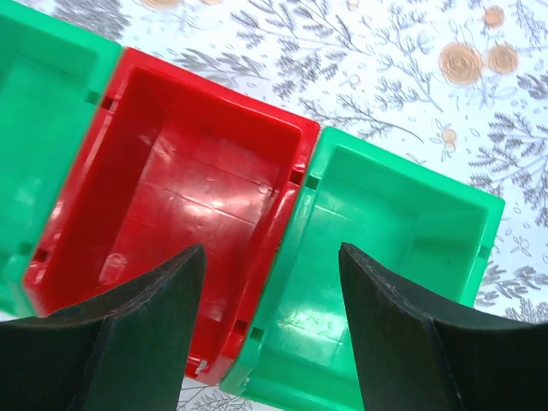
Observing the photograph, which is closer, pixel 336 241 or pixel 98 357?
pixel 98 357

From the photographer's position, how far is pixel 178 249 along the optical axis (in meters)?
0.26

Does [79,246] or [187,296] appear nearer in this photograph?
[187,296]

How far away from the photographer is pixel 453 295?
20.2 centimetres

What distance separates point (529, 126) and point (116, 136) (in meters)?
0.33

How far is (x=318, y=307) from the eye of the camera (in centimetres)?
26.4

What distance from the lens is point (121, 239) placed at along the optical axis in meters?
0.25

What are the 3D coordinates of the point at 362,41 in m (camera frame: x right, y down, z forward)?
(0.075, -0.142, 0.283)

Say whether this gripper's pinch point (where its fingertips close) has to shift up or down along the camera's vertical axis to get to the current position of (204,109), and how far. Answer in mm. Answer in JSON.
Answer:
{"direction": "up", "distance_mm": 83}

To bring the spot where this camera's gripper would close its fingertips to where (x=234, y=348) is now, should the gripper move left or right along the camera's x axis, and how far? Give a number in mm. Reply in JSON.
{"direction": "left", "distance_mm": 20}

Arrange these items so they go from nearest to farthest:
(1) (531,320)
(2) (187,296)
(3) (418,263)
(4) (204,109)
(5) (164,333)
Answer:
(5) (164,333)
(2) (187,296)
(4) (204,109)
(3) (418,263)
(1) (531,320)

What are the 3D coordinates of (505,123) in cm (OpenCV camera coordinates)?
(20.2, -7.5, 29.0)

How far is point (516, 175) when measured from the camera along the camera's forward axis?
288 mm

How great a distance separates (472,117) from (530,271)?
5.55 inches

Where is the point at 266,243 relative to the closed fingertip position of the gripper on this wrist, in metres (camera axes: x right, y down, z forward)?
(-0.003, 0.000, 0.038)

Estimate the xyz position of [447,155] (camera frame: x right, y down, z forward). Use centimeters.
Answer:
(14.7, -4.6, 28.4)

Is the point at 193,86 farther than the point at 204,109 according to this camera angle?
No

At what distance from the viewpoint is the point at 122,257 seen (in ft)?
0.83

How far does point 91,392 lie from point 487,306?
0.31 m

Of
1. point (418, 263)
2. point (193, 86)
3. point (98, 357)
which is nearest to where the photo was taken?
point (98, 357)

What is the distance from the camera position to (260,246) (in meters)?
0.19

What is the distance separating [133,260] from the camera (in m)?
0.25

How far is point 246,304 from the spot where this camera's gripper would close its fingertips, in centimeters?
4.9

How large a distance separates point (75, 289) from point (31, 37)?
0.523 feet

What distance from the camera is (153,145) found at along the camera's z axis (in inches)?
10.11

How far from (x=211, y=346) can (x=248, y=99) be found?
0.516ft

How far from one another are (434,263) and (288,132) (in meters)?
0.14
